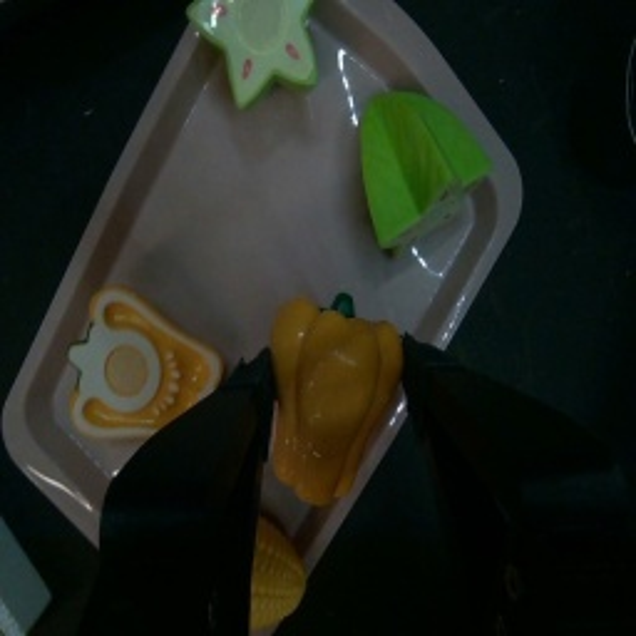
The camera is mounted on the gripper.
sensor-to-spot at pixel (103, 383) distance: 0.16 metres
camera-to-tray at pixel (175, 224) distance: 0.17 metres
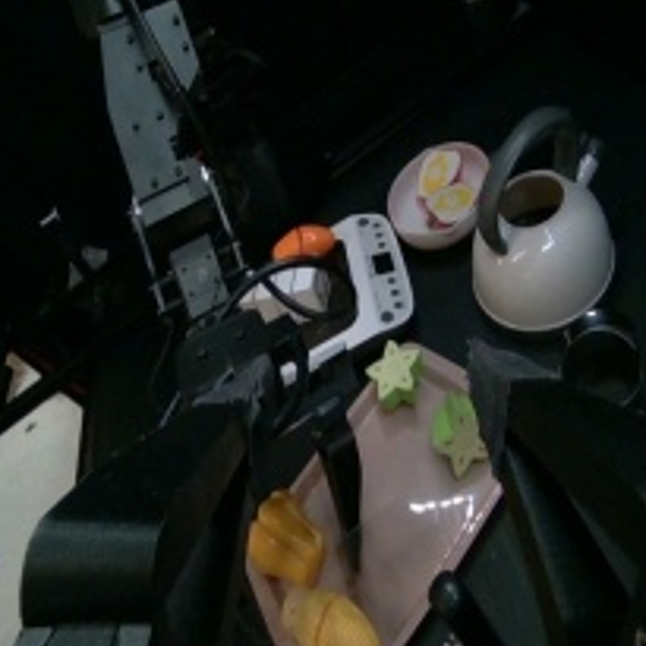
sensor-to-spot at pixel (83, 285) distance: 0.82 metres
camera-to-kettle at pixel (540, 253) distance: 0.40 metres
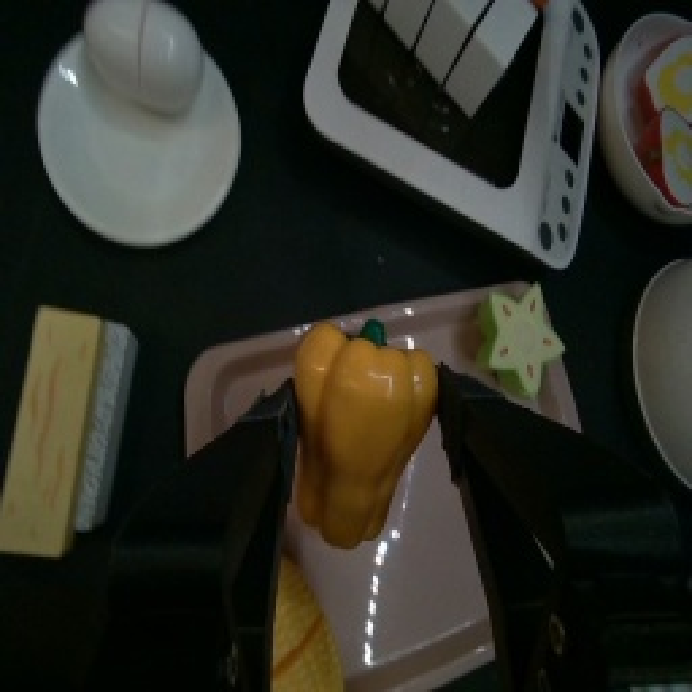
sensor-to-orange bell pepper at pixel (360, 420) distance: 0.12 metres
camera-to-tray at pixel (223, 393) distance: 0.22 metres
